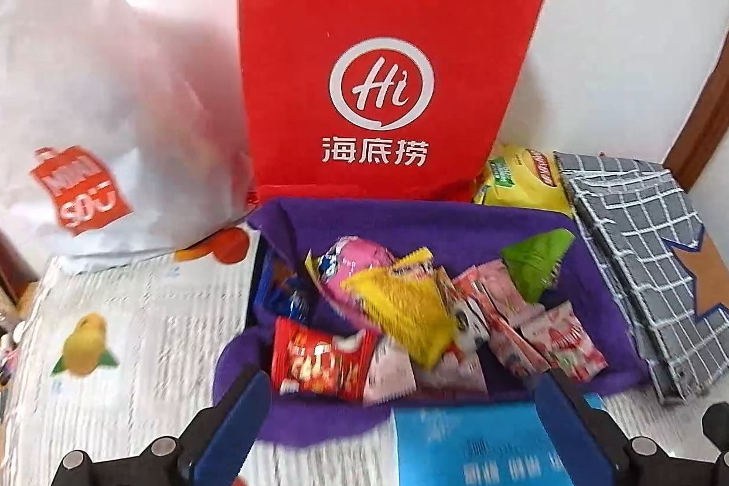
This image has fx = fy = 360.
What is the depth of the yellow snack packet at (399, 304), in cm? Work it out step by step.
Real span ≈ 7.1 cm
Opposite edges: (385, 267), (422, 365)
Span in pixels = √((422 − 385)² + (365 − 267)²) = 105 px
Distance from the camera = focal length × real span ÷ span in pixels = 360 × 7.1 ÷ 105 = 24.3 cm
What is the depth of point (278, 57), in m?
0.223
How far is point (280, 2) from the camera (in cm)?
18.8
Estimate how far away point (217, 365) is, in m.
0.218
